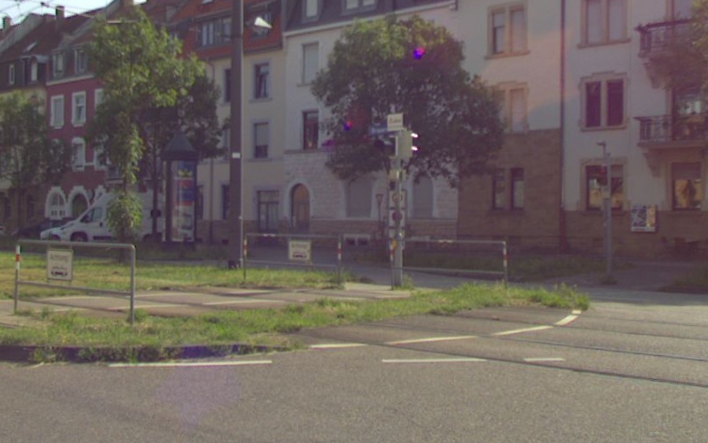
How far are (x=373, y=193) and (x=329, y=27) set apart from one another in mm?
8811

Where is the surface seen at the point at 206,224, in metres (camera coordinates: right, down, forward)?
(-8.73, 0.20, 53.22)

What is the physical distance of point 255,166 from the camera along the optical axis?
50.8 meters

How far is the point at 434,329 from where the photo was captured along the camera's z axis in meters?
11.2

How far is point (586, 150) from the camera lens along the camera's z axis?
3868 cm

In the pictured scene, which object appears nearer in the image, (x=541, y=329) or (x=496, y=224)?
(x=541, y=329)

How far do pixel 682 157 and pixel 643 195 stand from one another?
2.03 m

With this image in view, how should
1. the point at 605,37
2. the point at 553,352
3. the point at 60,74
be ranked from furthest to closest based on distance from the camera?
the point at 60,74
the point at 605,37
the point at 553,352

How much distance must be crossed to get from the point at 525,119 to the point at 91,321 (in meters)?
31.8

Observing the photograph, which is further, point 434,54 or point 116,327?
point 434,54

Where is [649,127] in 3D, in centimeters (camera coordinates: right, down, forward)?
(1143, -360, 3707)

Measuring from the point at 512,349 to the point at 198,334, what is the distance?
3.32 metres

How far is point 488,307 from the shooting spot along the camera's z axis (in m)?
14.1

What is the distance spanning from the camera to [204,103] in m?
40.8

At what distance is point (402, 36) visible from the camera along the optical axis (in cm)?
3469

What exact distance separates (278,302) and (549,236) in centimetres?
2678

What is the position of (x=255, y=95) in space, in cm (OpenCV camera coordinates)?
(-561, -690, 5098)

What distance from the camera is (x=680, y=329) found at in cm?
1138

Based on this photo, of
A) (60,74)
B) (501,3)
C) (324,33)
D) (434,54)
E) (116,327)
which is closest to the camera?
(116,327)

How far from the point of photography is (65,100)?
62.8m

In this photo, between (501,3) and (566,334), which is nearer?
(566,334)

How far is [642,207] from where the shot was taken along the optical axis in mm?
36904

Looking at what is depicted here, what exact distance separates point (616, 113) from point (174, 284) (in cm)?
3089
